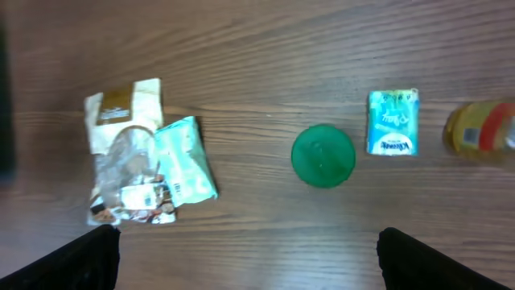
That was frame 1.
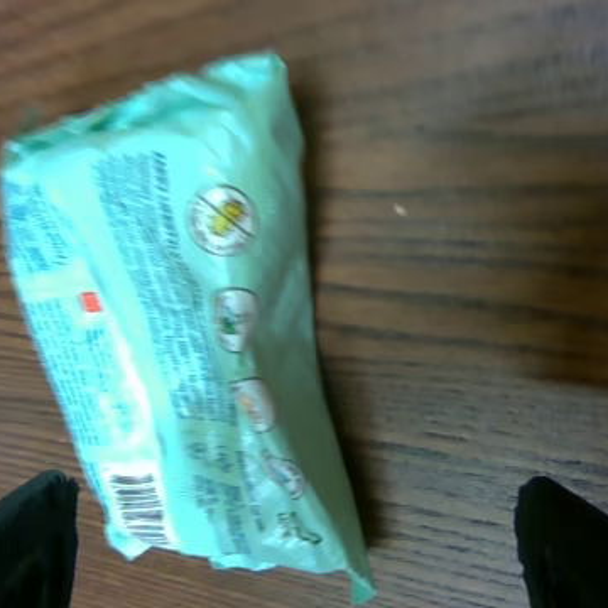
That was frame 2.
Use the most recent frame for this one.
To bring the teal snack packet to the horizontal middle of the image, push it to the right.
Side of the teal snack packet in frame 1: right.
